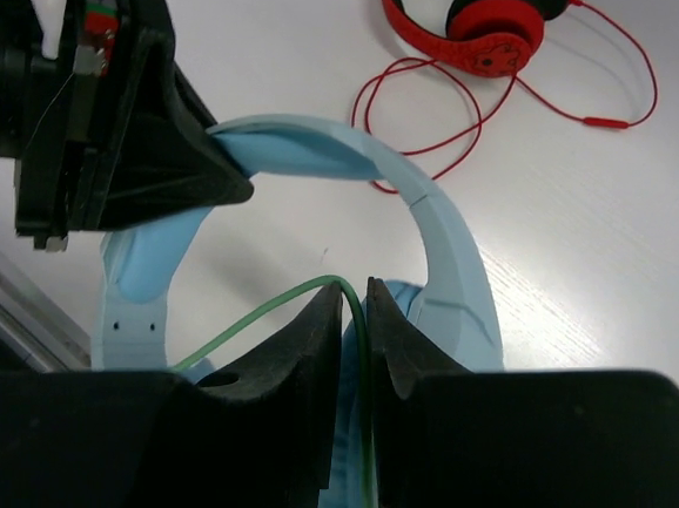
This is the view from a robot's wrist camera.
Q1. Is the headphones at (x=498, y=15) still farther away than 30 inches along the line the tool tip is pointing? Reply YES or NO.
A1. NO

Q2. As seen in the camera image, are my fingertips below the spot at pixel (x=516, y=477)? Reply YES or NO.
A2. NO

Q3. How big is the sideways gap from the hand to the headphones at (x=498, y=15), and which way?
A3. right by 4.6 inches

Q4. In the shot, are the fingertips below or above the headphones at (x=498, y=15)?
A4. below

